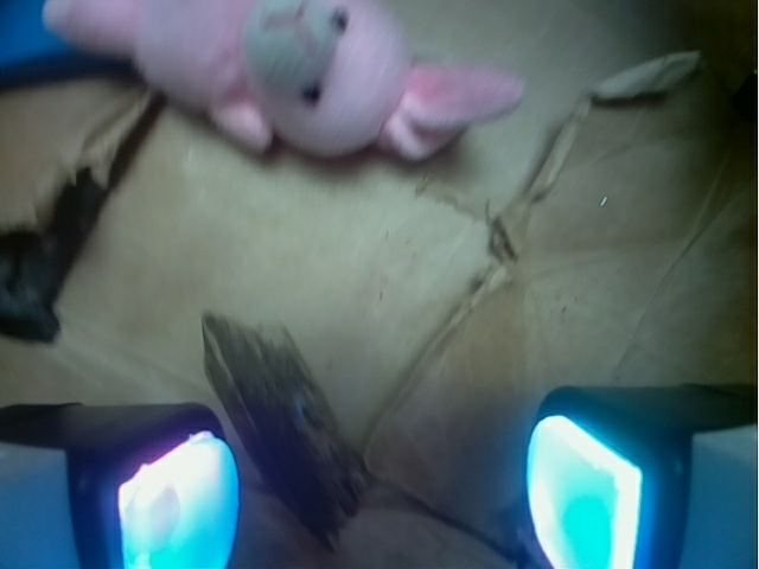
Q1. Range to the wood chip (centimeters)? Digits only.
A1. 11.3

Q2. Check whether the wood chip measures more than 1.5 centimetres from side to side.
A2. Yes

